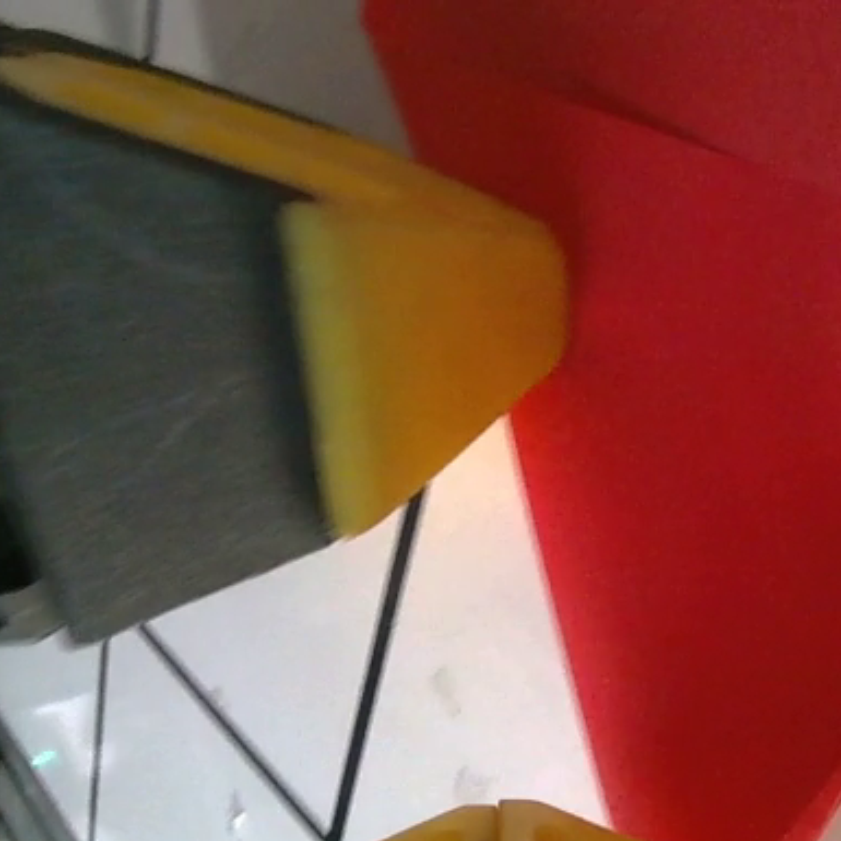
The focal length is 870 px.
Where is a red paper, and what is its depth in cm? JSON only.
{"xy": [815, 413], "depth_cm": 8.8}
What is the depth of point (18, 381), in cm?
8.0
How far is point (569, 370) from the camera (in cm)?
10.7
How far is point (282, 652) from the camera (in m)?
0.167
